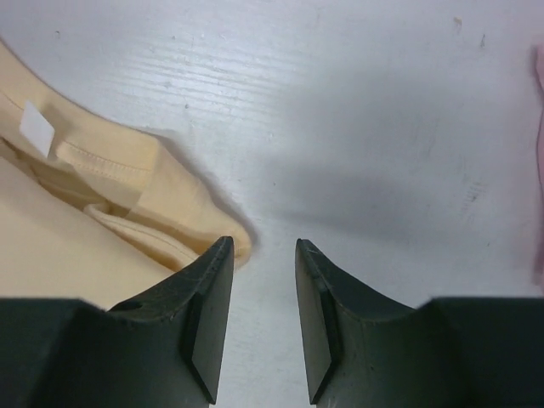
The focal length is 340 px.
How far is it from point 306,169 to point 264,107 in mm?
41

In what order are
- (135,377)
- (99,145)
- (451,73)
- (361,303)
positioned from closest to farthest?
1. (135,377)
2. (361,303)
3. (451,73)
4. (99,145)

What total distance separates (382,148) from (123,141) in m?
0.15

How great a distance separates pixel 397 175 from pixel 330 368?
0.452ft

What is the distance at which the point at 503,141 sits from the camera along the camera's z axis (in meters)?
0.18

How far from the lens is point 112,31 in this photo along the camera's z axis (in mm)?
178

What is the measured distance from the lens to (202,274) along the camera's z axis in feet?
0.32

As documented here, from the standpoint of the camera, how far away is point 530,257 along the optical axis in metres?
0.19

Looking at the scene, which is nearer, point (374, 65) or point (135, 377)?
point (135, 377)

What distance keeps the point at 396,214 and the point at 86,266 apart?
0.19 m

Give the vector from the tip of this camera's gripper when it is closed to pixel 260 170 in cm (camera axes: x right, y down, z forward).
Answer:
(-0.3, -3.7, 4.3)

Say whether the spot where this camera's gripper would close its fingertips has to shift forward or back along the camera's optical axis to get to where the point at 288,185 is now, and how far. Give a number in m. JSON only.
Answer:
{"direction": "forward", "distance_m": 0.044}

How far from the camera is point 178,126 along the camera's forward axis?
0.19m

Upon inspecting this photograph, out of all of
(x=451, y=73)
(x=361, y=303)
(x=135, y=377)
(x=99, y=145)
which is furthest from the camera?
(x=99, y=145)

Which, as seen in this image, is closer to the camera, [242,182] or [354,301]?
[354,301]

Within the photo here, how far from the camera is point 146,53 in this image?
0.18 m

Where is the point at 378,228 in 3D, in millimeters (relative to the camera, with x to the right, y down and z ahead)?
(64, 15, 196)

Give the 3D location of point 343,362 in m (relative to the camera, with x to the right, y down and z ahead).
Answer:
(0.014, 0.030, 0.063)

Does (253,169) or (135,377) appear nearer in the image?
(135,377)

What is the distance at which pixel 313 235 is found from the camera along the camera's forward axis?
20.1cm

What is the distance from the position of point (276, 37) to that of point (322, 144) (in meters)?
0.06

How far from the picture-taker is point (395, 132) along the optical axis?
181 mm

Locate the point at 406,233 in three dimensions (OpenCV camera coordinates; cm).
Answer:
(8.0, 1.8, 19.6)

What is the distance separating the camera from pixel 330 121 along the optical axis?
18.2 centimetres

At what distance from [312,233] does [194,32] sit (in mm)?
129

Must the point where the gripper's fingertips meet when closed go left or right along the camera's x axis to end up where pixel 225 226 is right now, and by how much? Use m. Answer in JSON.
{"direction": "left", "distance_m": 0.024}

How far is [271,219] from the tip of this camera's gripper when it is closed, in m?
0.05
